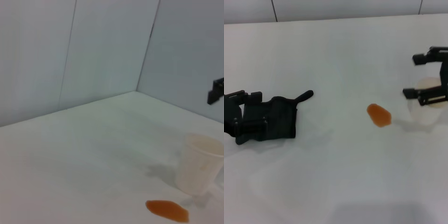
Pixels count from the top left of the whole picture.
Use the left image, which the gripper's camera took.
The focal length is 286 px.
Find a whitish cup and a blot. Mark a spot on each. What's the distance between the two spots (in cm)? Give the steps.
Whitish cup: pixel (199, 165), depth ≈ 42.7 cm
Blot: pixel (167, 210), depth ≈ 40.1 cm
Difference across the image ≈ 8.0 cm
Depth difference = 42.7 − 40.1 = 2.6 cm
Distance = √(difference across the image² + depth difference²) = √(8.0² + 2.6²) = 8.4 cm
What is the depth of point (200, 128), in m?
0.764
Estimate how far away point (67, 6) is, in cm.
56.6
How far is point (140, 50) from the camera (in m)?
0.883
